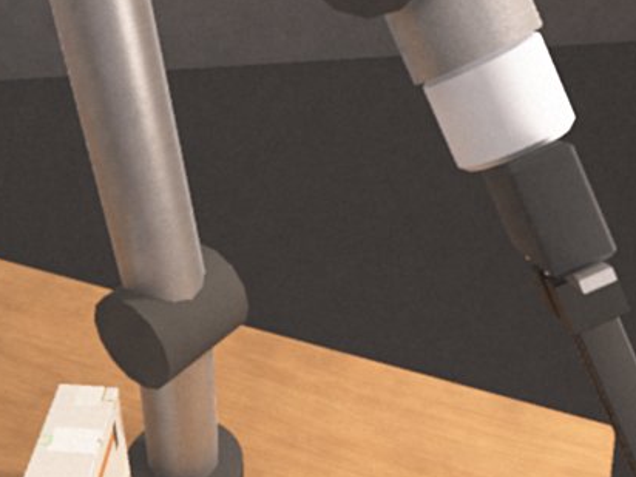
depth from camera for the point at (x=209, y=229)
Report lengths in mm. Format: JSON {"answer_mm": 2588}
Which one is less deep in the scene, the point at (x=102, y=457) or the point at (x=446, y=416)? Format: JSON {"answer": "point at (x=102, y=457)"}
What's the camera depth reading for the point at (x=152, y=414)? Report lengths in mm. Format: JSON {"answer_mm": 641}
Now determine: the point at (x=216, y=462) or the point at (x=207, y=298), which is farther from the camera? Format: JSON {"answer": "point at (x=216, y=462)"}
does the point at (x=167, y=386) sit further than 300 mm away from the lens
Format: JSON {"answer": true}
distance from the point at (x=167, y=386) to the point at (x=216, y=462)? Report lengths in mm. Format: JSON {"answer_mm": 114}
